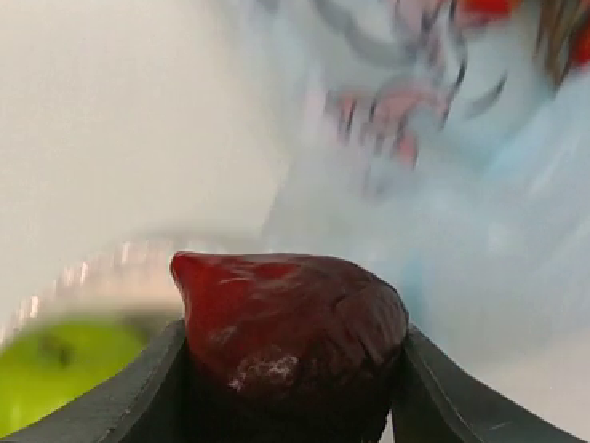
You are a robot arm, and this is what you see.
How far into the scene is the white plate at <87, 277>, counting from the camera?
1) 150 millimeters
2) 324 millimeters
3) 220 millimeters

2

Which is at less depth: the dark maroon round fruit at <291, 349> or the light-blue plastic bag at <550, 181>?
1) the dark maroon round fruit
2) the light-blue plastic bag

1

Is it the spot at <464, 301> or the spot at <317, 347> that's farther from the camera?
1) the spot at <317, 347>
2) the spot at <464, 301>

2

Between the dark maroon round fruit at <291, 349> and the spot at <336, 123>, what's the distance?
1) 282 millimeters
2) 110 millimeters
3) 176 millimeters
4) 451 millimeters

1

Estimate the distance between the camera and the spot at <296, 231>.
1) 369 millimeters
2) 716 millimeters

1

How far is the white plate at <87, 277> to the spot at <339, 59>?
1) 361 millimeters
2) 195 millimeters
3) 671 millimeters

2

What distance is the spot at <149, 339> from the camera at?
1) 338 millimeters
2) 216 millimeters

1

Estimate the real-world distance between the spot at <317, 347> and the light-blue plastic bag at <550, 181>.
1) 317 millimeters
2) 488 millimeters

1

